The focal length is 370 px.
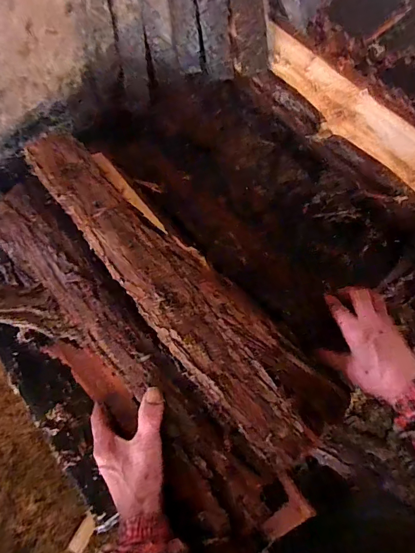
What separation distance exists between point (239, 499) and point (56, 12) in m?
0.608

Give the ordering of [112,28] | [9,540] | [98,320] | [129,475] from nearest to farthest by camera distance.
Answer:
[129,475]
[98,320]
[112,28]
[9,540]

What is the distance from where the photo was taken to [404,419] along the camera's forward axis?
0.386 metres

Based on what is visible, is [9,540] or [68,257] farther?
[9,540]

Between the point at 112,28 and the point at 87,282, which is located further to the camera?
the point at 112,28

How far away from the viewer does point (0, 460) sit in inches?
50.05

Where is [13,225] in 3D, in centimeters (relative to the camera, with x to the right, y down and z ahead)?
(-25.7, -6.7, 48.8)

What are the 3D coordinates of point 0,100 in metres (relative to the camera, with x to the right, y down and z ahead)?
(-0.292, -0.249, 0.519)

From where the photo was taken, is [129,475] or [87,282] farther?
[87,282]

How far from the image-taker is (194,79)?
593 millimetres

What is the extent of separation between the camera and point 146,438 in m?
0.380

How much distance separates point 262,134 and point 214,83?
0.110 metres

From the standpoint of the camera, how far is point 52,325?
448 millimetres

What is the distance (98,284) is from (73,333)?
0.231 ft

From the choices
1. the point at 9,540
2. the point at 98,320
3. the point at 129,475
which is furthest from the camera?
the point at 9,540

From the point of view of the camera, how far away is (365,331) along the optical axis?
0.430 metres

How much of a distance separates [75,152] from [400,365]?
0.468 metres

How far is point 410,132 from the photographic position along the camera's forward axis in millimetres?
506

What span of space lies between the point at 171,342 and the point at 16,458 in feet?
3.988

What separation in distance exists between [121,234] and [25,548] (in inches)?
49.36

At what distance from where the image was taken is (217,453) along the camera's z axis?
375 mm

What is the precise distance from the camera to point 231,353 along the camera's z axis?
1.312 ft

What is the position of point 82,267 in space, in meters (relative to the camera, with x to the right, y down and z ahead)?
(-0.152, -0.011, 0.445)
